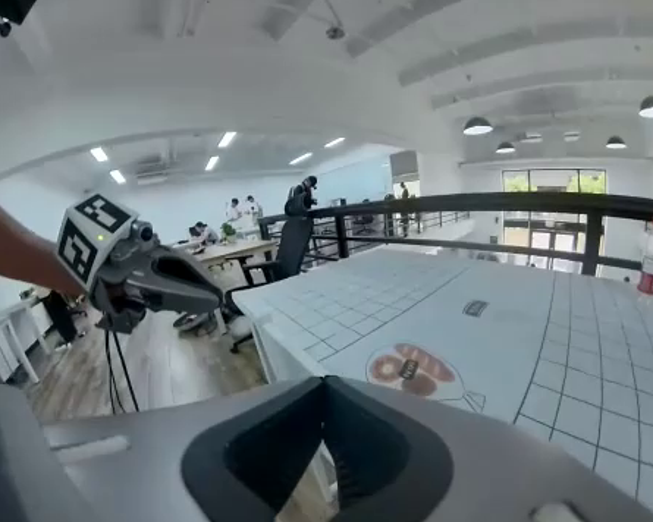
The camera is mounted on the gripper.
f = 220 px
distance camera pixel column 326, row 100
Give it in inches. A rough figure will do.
Maybe 119 inches.

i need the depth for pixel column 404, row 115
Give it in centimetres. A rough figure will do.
Looks like 388 centimetres.

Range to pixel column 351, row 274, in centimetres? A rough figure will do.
Roughly 86 centimetres from the viewpoint.

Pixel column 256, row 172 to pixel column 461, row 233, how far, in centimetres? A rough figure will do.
About 511 centimetres.

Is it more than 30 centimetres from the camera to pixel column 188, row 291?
no

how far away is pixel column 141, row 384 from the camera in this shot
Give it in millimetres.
Roughly 1269 millimetres.

